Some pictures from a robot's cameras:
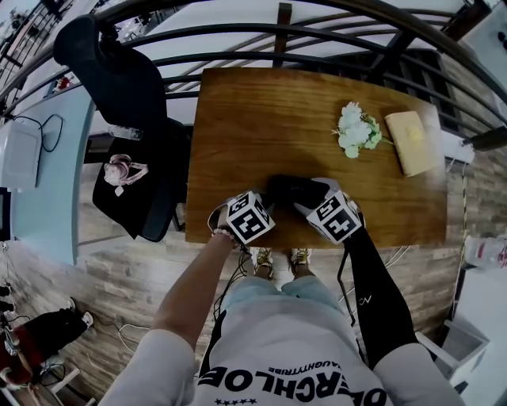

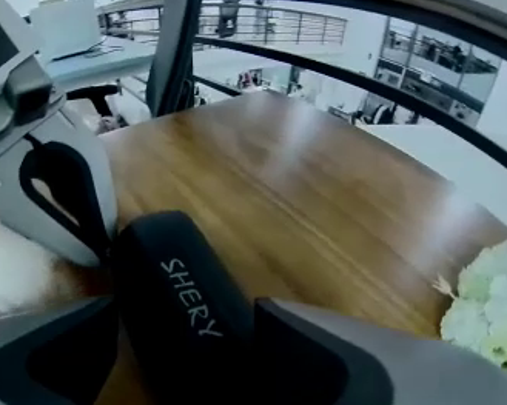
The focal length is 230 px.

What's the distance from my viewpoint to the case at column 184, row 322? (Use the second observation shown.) Approximately 3.8 inches
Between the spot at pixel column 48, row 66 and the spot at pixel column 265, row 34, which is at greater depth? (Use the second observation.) The spot at pixel column 265, row 34
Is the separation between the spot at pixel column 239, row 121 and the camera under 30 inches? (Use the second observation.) Yes
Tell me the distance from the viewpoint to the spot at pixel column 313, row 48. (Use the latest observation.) Approximately 181.1 inches
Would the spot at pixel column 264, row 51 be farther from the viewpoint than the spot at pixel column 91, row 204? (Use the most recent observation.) Yes
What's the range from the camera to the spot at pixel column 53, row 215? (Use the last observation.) Approximately 4.4 inches
